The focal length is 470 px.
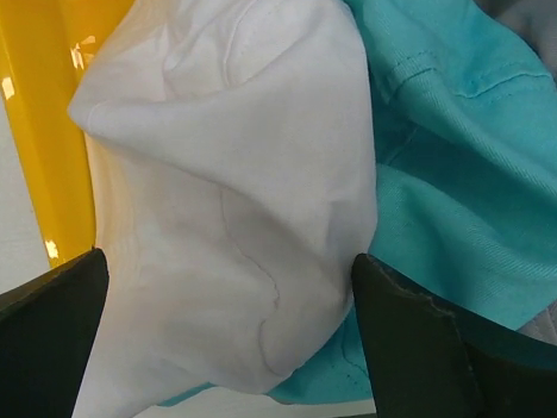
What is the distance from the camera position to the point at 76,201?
0.849 ft

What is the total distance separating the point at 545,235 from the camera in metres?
0.14

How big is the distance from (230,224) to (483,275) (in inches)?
3.27

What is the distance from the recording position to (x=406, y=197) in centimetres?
15.8

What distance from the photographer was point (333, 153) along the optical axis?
0.462 ft

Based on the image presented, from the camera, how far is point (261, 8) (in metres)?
0.14

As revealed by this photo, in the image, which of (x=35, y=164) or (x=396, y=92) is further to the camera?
(x=35, y=164)

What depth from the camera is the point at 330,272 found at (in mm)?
148

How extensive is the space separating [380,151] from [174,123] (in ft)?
0.28

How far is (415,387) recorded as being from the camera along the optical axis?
9.9cm

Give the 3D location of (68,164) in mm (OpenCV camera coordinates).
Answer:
(-118, -25, 255)

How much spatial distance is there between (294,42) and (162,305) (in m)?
0.11

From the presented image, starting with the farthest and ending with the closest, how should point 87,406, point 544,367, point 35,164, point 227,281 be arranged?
point 35,164 > point 87,406 > point 227,281 > point 544,367

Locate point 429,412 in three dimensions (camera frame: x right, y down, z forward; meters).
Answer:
(0.029, 0.039, 0.091)

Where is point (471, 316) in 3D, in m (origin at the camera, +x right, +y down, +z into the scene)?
(0.039, 0.022, 0.097)

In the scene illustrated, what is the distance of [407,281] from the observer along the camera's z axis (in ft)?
0.40

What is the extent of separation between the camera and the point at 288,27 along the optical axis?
141 mm

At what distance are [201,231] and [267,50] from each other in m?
0.07

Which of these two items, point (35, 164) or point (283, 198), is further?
point (35, 164)

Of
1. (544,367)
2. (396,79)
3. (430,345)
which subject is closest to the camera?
(544,367)

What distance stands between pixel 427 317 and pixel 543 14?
0.11m

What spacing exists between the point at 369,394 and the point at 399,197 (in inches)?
2.88
